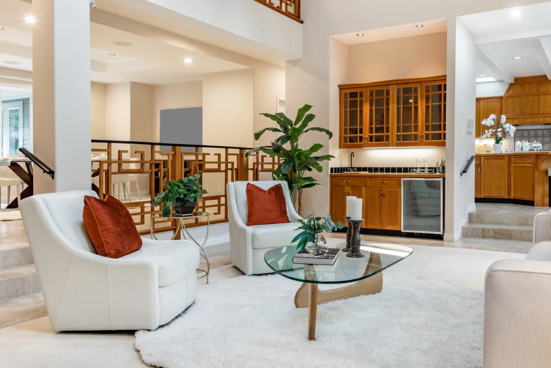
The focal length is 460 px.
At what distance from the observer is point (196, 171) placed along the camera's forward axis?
236 inches

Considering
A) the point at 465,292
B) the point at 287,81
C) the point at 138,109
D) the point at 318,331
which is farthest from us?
the point at 138,109

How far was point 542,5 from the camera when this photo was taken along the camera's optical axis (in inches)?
200

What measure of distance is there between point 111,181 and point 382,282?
4.79 meters

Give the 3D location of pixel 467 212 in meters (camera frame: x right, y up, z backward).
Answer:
(2.84, -0.42, -6.45)

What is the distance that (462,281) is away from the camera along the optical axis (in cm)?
374

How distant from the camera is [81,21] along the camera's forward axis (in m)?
4.05

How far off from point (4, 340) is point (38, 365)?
518 millimetres

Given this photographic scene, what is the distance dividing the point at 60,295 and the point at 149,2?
2952mm

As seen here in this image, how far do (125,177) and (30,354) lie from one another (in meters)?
5.50

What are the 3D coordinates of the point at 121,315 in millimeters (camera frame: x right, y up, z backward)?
(-887, -772, -2878)

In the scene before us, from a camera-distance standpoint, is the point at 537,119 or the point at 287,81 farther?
the point at 537,119

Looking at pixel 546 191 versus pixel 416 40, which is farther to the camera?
pixel 546 191

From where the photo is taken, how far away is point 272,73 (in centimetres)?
799

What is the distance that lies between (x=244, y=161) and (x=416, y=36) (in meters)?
3.12

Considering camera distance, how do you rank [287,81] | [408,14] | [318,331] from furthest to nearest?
1. [287,81]
2. [408,14]
3. [318,331]

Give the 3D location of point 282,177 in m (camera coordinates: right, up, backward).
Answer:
(0.12, 0.08, -6.11)

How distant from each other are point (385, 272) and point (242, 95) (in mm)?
5901

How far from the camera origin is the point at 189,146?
571cm

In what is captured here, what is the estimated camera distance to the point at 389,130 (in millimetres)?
6595

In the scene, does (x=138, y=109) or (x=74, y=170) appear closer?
(x=74, y=170)

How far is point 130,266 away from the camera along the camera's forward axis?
2837 mm

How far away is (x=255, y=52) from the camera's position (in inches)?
271
